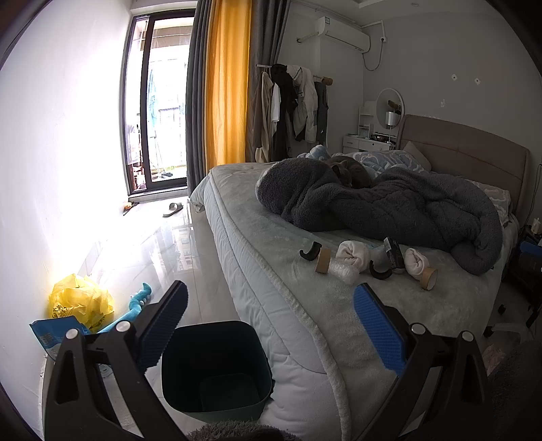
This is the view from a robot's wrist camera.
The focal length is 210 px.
the teal plush toy at (x=136, y=305) observed depth (millimetres): 723
the dark bin at (x=217, y=366) observed depth (millimetres): 506
the spot at pixel (x=406, y=368) observed depth (millimetres): 46
the spot at pixel (x=359, y=90) observed depth (millimetres): 2245
the spot at pixel (x=184, y=202) observed depth (millimetres): 1903
the spot at pixel (x=362, y=64) observed depth (millimetres): 2081
the spot at pixel (x=244, y=208) distance to camera (millimetres): 666
further back: the spot at pixel (x=155, y=271) or the spot at pixel (x=155, y=166): spot at pixel (x=155, y=166)
